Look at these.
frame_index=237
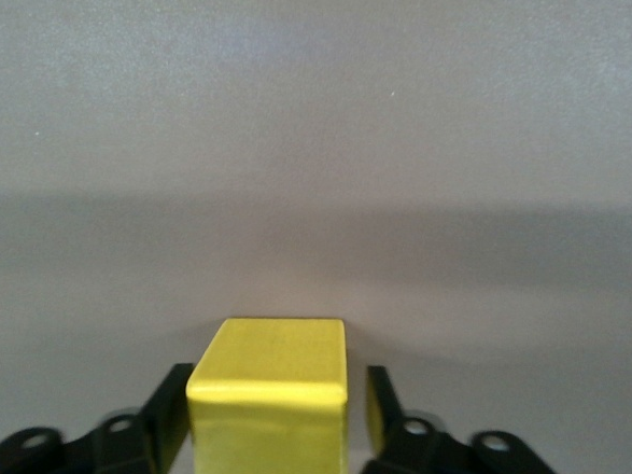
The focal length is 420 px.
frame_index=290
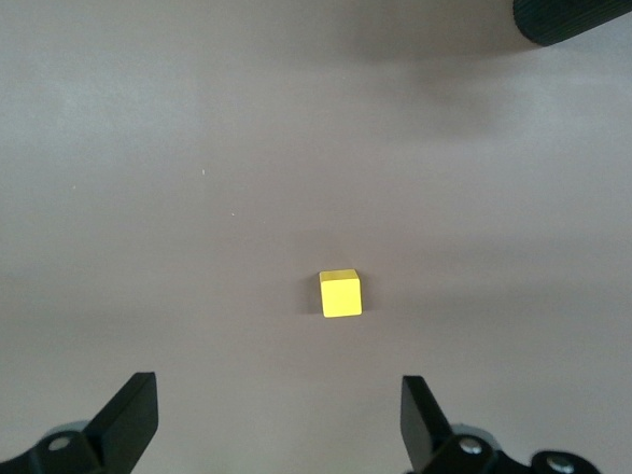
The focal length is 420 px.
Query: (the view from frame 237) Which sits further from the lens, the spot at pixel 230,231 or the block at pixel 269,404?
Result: It would be the spot at pixel 230,231.
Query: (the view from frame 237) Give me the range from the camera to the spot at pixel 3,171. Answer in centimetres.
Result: 16.4cm or so.
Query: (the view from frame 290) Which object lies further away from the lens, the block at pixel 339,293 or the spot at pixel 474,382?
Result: The more distant is the spot at pixel 474,382.
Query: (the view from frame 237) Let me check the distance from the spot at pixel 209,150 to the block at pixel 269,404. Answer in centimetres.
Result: About 9.4cm apart.
